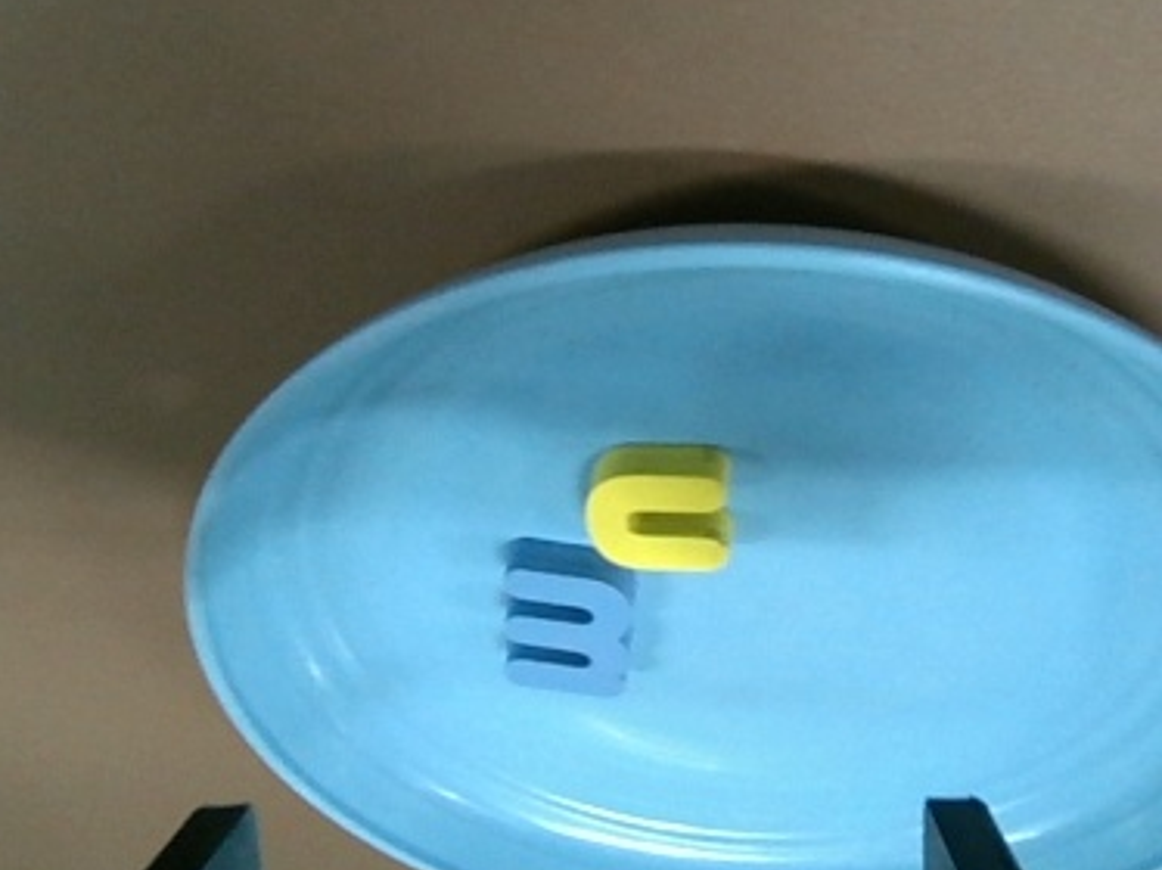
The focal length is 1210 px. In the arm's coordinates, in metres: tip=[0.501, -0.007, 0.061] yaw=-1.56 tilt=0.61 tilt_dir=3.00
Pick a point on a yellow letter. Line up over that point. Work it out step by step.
Yellow letter: at (660, 501)
Going straight down, the gripper lands at: (637, 540)
Offset right in the image ≈ 0.004 m
Offset up in the image ≈ 0.008 m
Image right, in the arm's axes = (cos(yaw), sin(yaw)) = (cos(-1.56), sin(-1.56)) = (0.011, -1.000)
Image up, in the arm's axes = (-sin(yaw), cos(yaw)) = (1.000, 0.011)
Move = offset right * image right + offset up * image up = 0.004 * (0.011, -1.000) + 0.008 * (1.000, 0.011) = (0.008, -0.004) m
Target = tip + move = (0.501, -0.007) + (0.008, -0.004) = (0.509, -0.011) m
Distance to move = sqrt(0.008^2 + (-0.004)^2) = 0.009 m
Lined up already (within 0.02 m)? 0.009 < 0.02, so yes
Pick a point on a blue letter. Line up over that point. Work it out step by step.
Blue letter: at (576, 616)
Going straight down, the gripper lands at: (637, 540)
Offset right in the image ≈ -0.013 m
Offset up in the image ≈ -0.027 m
Image right, in the arm's axes = (cos(yaw), sin(yaw)) = (cos(-1.56), sin(-1.56)) = (0.011, -1.000)
Image up, in the arm's axes = (-sin(yaw), cos(yaw)) = (1.000, 0.011)
Move = offset right * image right + offset up * image up = -0.013 * (0.011, -1.000) + (-0.027) * (1.000, 0.011) = (-0.027, 0.013) m
Target = tip + move = (0.501, -0.007) + (-0.027, 0.013) = (0.474, 0.006) m
Distance to move = sqrt((-0.027)^2 + 0.013^2) = 0.030 m
Lined up already (within 0.02 m)? 0.030 >= 0.02, so no
